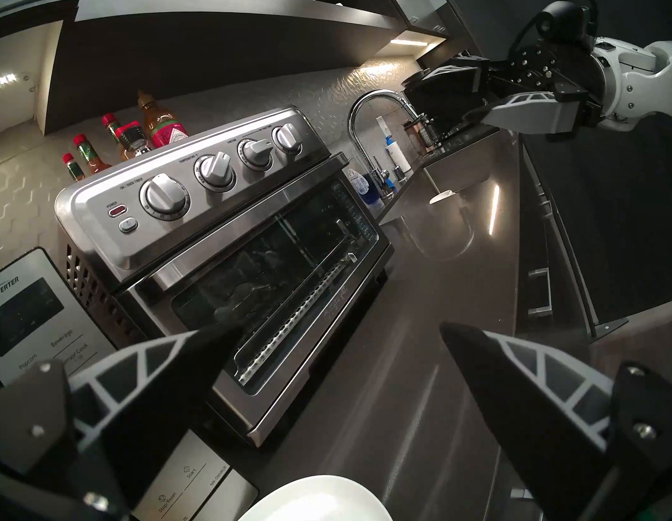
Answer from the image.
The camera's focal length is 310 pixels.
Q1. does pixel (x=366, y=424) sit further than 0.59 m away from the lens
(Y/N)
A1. N

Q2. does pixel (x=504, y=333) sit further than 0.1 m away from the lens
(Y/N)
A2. Y

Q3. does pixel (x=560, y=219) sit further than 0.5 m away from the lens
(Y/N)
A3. Y

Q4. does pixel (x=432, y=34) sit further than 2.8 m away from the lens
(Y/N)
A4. N

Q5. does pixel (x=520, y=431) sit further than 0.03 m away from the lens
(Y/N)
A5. Y

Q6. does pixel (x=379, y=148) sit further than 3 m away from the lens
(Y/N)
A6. N

